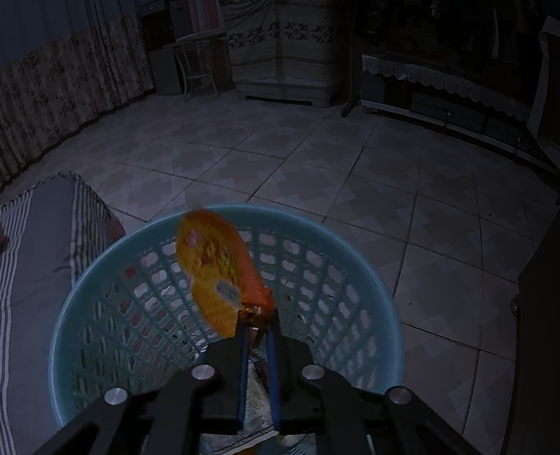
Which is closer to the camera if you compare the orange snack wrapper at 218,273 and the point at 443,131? the orange snack wrapper at 218,273
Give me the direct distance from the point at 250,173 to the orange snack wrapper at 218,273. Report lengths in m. 1.09 m
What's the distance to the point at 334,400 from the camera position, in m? 0.06 m
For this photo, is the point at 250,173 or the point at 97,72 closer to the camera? the point at 250,173
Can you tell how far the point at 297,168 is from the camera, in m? 1.23 m
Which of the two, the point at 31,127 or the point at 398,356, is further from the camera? the point at 31,127
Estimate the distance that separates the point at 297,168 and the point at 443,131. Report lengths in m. 1.09 m
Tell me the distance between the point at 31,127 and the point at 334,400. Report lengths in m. 2.73 m
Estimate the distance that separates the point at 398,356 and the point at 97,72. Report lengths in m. 2.95 m
